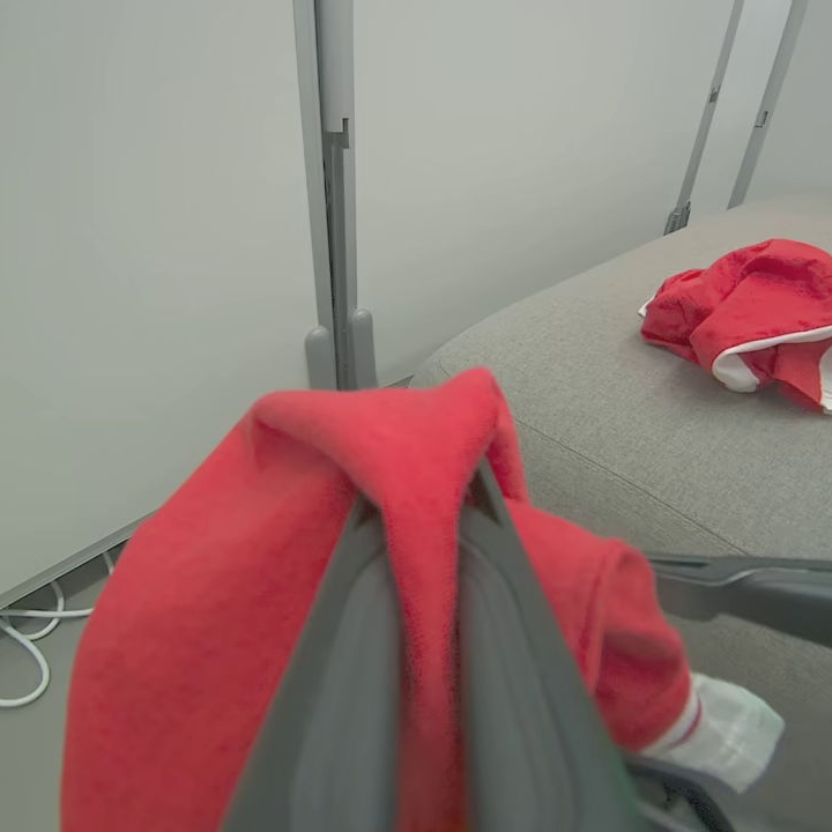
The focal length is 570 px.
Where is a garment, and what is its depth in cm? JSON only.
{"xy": [767, 316], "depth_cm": 42.0}
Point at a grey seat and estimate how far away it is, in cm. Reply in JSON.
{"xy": [696, 469], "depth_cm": 41.1}
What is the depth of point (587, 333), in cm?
55.4
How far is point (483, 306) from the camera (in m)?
1.059
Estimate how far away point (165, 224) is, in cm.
57.4
